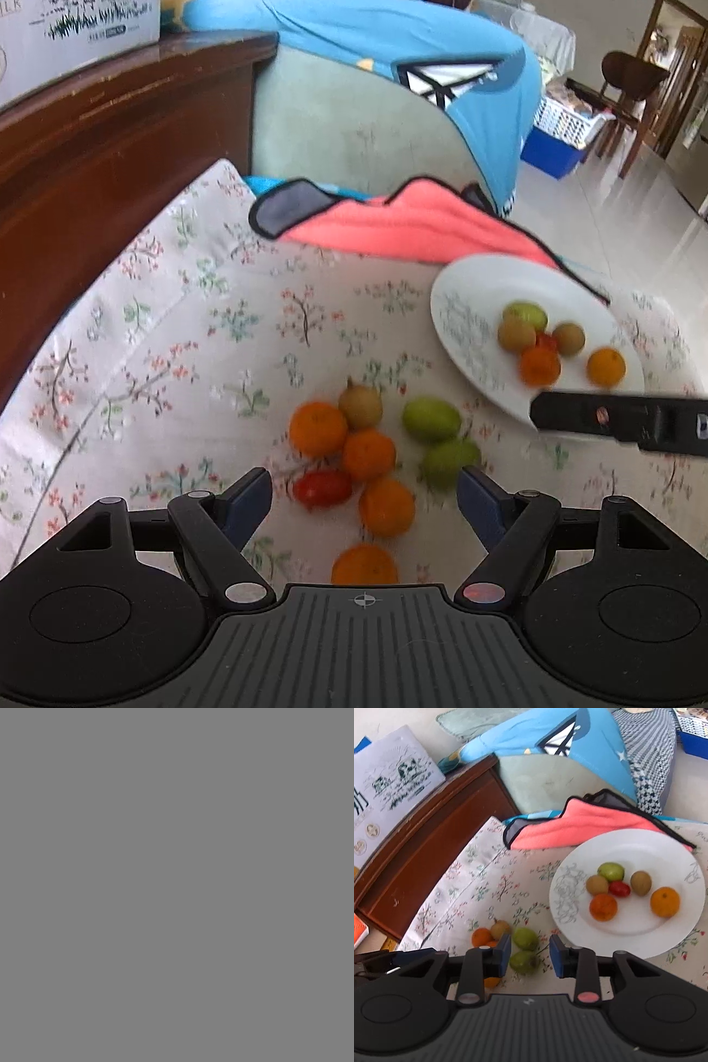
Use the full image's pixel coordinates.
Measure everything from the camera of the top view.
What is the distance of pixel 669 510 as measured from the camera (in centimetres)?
23.0

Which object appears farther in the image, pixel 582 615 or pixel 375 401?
pixel 375 401

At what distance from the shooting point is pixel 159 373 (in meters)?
0.25

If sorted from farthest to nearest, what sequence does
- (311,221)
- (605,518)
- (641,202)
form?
(641,202) > (311,221) > (605,518)

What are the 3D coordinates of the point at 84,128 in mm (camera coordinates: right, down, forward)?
(-166, -141, 180)

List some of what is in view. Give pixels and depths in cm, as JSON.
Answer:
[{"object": "tomato", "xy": [322, 488], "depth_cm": 20.2}, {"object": "kiwi", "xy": [359, 403], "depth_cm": 23.4}, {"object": "white plate", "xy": [453, 305], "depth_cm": 31.8}, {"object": "dark wooden cabinet", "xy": [38, 217], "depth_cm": 18.8}]

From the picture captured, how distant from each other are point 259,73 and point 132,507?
1.502 ft

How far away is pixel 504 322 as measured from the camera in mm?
298

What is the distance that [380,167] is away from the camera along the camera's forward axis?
43.9 centimetres

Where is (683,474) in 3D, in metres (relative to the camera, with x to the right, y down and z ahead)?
(0.283, 0.099, 0.253)

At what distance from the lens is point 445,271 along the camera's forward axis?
34.2cm

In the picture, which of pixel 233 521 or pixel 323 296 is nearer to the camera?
pixel 233 521

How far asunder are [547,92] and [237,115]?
1.57m

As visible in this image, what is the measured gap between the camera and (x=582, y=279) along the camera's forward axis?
1.346 feet

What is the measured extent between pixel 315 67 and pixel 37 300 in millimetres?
363

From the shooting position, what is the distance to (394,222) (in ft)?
1.17

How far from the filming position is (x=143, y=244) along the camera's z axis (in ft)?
0.92

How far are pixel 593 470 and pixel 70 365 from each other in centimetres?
36.9
